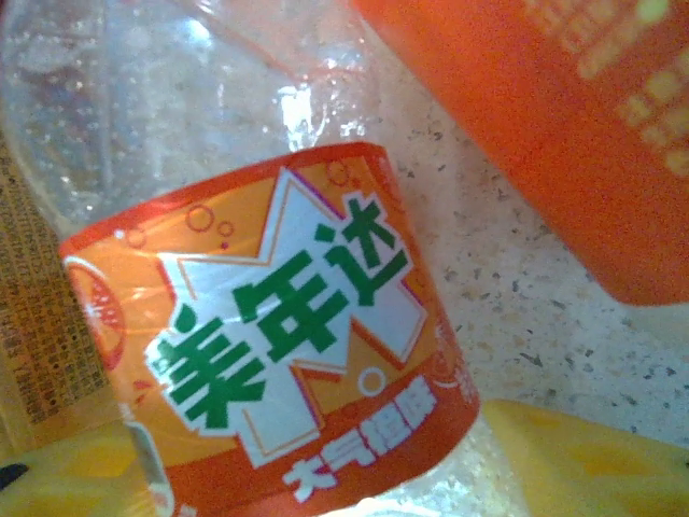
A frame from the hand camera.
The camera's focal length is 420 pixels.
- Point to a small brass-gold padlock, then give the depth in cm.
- no small brass-gold padlock in view
- Give the pixel coordinates of the orange-labelled bottle.
- (280, 355)
- how far the spot at pixel (549, 252) from the spot at pixel (466, 346)
- 2.8 cm
- Depth reading at the spot at pixel (606, 350)?
- 9.3 cm
